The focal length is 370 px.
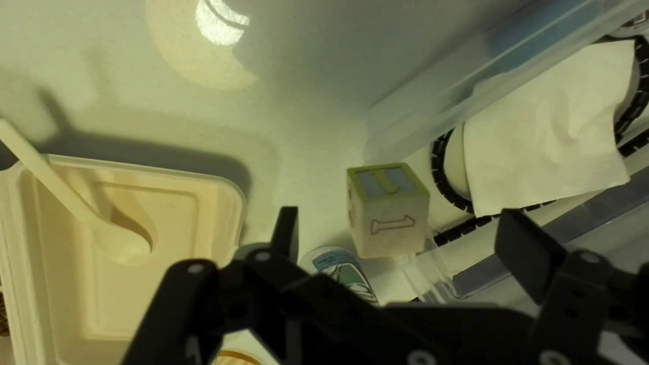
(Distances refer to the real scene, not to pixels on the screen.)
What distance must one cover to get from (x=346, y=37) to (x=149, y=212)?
201 mm

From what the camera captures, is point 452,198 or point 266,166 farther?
point 452,198

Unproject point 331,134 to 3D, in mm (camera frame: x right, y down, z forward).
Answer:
(4, -39, 288)

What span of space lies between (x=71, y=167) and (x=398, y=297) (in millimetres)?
317

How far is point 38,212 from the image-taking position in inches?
10.15

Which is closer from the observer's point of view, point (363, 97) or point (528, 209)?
point (363, 97)

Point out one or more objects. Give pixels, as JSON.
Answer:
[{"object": "small pale wooden cube", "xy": [388, 218]}]

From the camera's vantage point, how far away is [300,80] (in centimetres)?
26.4

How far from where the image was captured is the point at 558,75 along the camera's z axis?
0.925ft

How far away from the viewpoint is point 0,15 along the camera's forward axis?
22.0 cm

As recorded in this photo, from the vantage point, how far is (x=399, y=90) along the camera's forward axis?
27.8cm

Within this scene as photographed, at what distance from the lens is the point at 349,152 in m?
0.299

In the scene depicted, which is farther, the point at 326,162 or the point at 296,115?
the point at 326,162

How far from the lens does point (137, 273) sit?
326 millimetres

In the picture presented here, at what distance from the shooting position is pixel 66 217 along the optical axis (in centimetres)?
28.4

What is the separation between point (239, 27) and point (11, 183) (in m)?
0.172

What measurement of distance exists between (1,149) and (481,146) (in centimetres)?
35.6

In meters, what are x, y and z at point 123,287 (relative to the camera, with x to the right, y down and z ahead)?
(-0.181, 0.092, 0.332)
